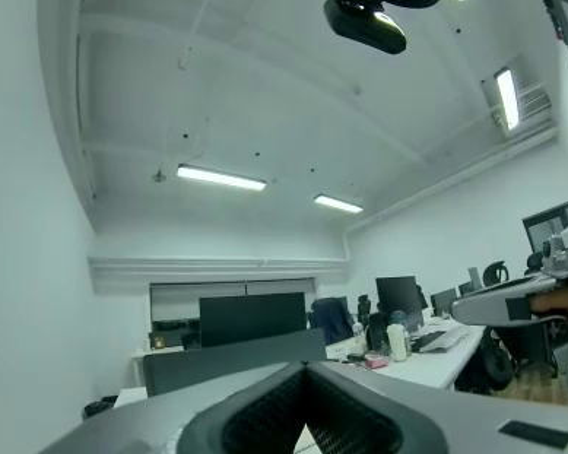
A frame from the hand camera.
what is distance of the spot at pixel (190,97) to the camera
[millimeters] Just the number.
2289
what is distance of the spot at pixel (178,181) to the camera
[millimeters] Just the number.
3455
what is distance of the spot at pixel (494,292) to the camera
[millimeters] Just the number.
140
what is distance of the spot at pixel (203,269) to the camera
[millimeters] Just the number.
3503
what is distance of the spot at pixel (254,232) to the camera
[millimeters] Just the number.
4259
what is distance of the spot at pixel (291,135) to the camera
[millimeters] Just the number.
3091
